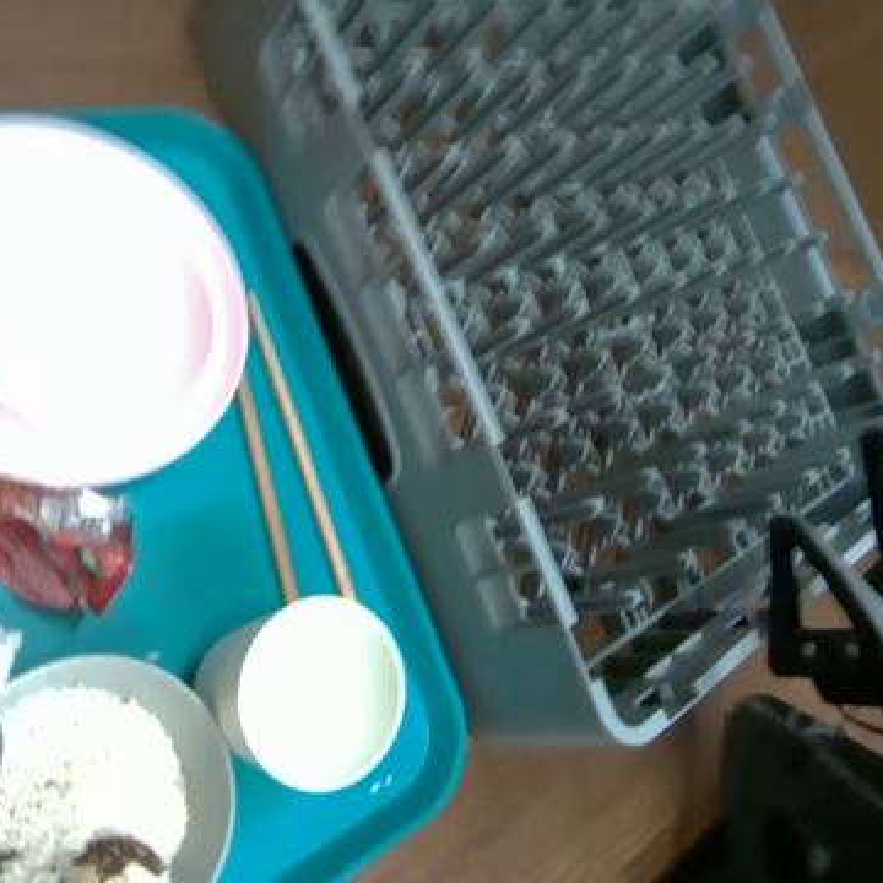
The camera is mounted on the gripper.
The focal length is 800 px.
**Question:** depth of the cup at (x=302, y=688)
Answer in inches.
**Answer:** About 12.7 in

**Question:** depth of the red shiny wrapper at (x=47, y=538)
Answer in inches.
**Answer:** About 13.8 in

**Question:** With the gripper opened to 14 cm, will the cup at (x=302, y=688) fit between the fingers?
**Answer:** Yes

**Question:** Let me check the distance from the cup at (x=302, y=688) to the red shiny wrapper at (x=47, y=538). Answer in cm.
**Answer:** About 13.1 cm

